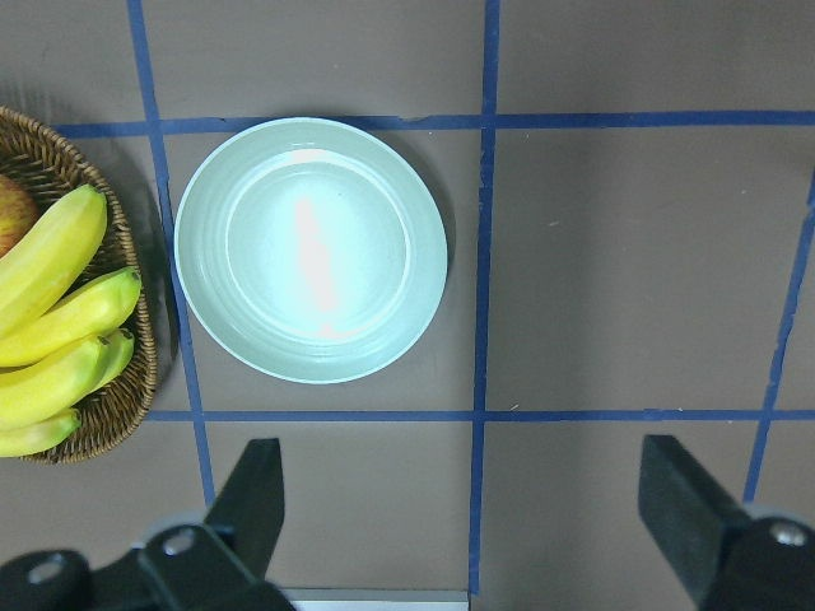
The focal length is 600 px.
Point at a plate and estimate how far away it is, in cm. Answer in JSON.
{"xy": [312, 245], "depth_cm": 44.3}
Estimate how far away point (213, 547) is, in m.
0.099
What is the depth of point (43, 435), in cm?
43.9
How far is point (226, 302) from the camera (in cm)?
45.2
